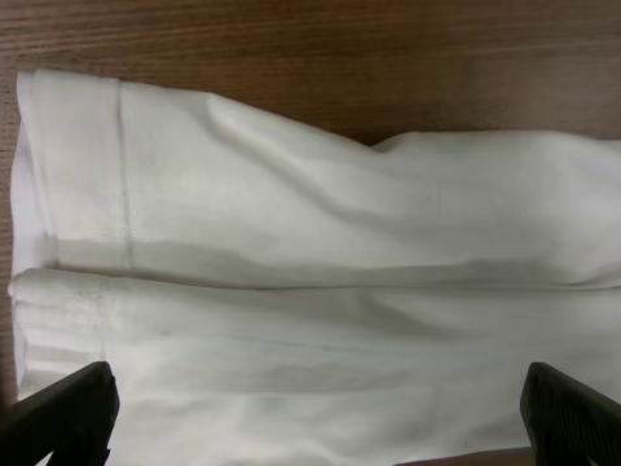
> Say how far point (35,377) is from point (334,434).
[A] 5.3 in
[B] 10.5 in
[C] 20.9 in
A
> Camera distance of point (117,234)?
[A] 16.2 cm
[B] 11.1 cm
A
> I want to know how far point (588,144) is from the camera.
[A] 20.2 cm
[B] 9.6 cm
A
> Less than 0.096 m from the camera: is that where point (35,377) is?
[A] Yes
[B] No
B
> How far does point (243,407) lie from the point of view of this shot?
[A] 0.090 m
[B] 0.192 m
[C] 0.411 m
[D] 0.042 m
B
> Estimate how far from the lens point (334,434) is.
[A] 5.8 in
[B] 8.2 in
B
